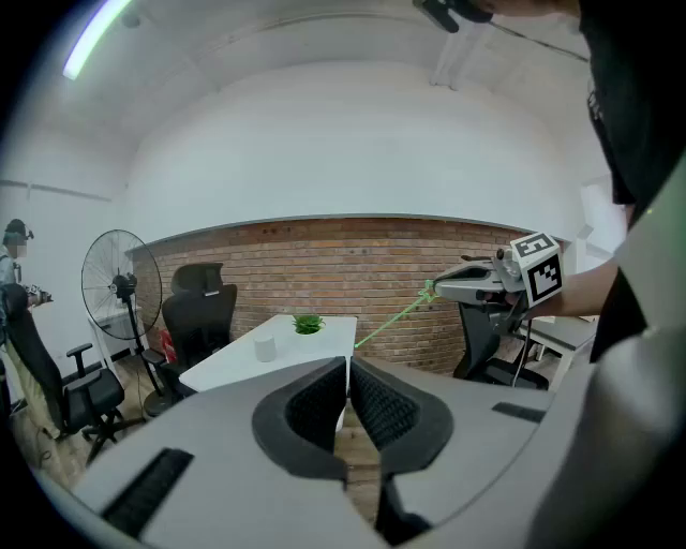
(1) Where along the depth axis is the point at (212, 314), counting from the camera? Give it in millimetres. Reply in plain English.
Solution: 810mm from the camera.
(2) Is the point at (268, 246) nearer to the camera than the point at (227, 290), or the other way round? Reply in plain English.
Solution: Pretty sure it's the point at (227, 290).
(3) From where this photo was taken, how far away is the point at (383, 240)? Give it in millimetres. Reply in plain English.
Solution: Its depth is about 1102mm.
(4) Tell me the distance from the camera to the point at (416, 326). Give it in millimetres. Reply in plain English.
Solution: That's 1137mm.
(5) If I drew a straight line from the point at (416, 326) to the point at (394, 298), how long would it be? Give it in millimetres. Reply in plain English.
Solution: Somewhere around 283mm.
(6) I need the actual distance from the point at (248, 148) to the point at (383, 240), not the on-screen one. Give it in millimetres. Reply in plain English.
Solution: About 1259mm apart.
